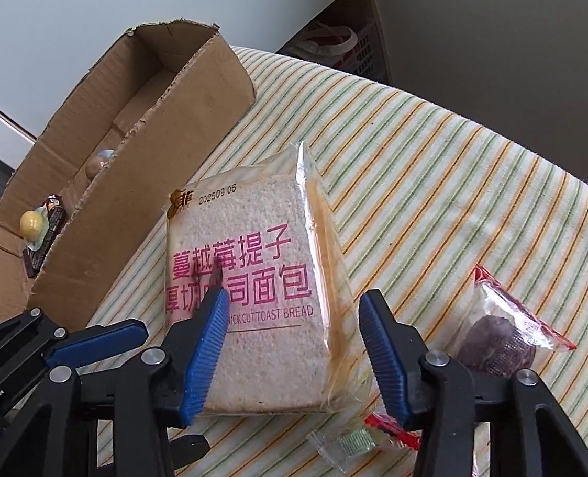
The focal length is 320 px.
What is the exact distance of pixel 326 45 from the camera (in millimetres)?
566

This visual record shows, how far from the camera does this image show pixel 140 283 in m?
0.194

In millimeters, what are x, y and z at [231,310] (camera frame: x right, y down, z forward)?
(-25, 29, 125)

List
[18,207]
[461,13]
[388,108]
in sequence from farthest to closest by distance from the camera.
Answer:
[461,13], [18,207], [388,108]

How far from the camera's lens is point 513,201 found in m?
0.129

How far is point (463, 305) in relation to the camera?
0.412ft

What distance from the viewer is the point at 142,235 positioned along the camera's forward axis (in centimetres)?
20.0

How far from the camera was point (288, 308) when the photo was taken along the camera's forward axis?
11.7cm

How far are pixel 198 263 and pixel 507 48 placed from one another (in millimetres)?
611

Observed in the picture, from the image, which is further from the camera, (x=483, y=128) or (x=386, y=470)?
(x=483, y=128)

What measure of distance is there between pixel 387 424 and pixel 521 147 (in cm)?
15.0

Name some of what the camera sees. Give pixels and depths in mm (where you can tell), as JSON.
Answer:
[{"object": "open cardboard box", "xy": [163, 175], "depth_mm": 186}, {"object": "clear candy", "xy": [340, 447]}, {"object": "purple-filled packet", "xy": [503, 338], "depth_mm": 89}]

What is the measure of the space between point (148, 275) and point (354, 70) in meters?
0.623

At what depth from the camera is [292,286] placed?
119 millimetres

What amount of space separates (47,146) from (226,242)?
9.87 inches

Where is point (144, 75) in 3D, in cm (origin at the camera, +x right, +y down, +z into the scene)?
(-15.4, -16.4, 27.3)

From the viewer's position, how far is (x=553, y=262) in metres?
0.113

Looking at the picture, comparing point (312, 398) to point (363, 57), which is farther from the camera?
point (363, 57)
